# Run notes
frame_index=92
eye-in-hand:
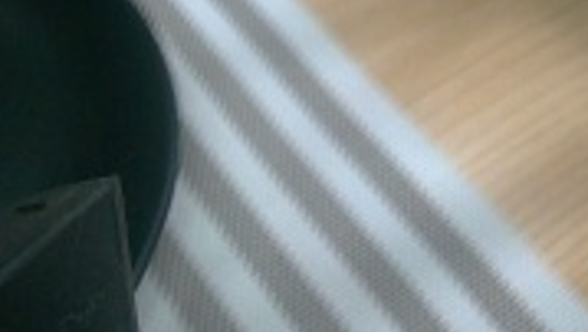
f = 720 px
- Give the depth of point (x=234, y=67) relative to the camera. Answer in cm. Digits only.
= 24.9
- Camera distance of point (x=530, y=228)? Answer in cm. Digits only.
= 21.1
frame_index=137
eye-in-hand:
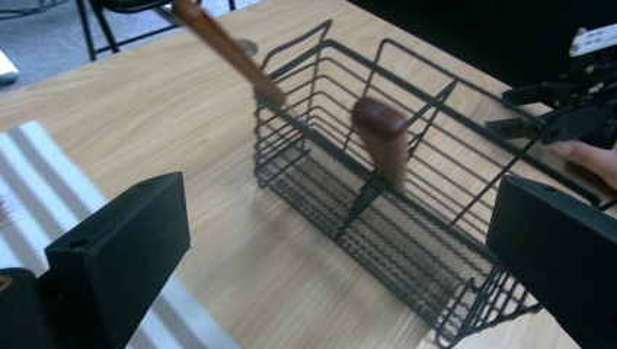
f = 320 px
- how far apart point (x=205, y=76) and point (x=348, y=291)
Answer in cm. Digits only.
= 30.5
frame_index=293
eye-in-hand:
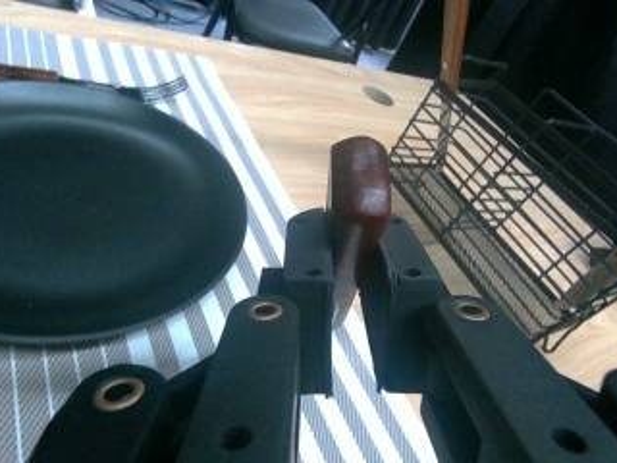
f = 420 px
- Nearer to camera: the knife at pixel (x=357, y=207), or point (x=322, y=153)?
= knife at pixel (x=357, y=207)
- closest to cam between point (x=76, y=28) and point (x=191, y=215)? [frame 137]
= point (x=191, y=215)
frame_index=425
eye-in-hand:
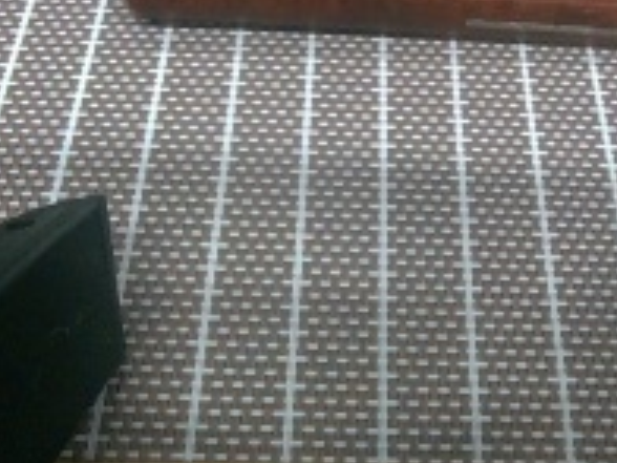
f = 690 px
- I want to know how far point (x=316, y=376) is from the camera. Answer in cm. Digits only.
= 9.7
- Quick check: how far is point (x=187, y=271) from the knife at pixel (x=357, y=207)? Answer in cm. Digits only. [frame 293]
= 18.6
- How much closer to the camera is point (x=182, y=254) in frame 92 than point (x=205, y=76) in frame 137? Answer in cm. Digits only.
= 18.6
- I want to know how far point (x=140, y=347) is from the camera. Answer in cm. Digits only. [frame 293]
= 22.1
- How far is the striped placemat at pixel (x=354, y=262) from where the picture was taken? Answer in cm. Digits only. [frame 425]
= 10.4
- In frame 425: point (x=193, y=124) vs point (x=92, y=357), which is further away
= point (x=193, y=124)
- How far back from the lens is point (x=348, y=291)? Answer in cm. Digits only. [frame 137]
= 25.6
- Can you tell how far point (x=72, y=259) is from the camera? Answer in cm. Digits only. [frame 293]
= 23.3
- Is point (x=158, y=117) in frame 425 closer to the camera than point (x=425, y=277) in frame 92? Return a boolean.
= True
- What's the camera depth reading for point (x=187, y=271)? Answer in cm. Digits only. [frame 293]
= 24.7
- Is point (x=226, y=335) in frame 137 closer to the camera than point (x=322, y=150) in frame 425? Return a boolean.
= False
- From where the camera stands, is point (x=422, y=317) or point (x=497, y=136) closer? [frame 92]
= point (x=422, y=317)
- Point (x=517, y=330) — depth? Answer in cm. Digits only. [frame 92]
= 19.2
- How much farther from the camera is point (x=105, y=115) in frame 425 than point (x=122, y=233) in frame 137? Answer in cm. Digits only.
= 5.5
